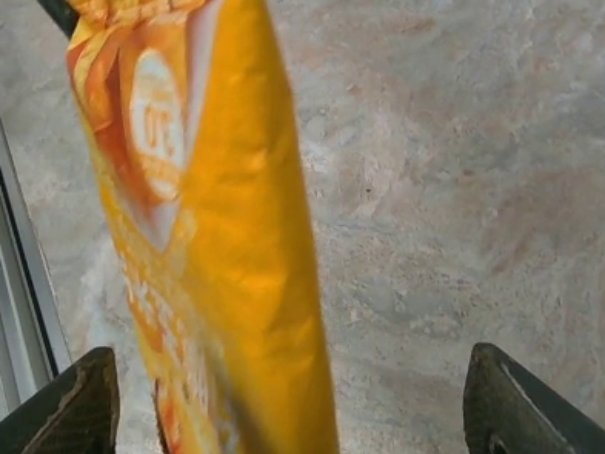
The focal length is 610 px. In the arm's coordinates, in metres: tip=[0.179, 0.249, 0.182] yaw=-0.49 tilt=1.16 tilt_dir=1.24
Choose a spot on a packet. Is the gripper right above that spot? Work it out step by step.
Packet: at (213, 294)
Spot straight below the gripper: (292, 377)
Error right in the image ~ -0.001 m
Error up in the image ~ 0.003 m
Image right, in the arm's axes = (cos(yaw), sin(yaw)) = (cos(-0.49), sin(-0.49)) = (0.882, -0.471)
Image up, in the arm's axes = (-sin(yaw), cos(yaw)) = (0.471, 0.882)
Move = error right * image right + error up * image up = -0.001 * (0.882, -0.471) + 0.003 * (0.471, 0.882) = (0.001, 0.003) m
New position = tip + move = (0.179, 0.249) + (0.001, 0.003) = (0.180, 0.252) m
Distance to move = sqrt(0.001**2 + 0.003**2) = 0.003 m
Lined up (within 0.02 m)? 0.003 < 0.02, so yes
